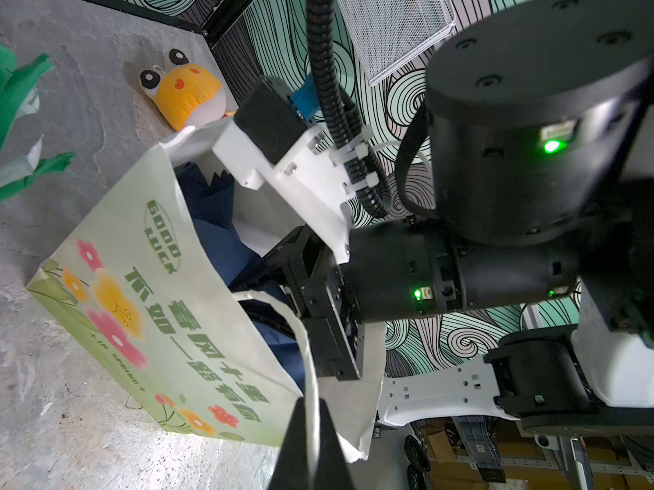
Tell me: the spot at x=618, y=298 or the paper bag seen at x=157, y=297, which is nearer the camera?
spot at x=618, y=298
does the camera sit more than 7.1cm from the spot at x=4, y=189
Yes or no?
yes
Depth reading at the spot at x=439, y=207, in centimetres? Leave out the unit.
13.0
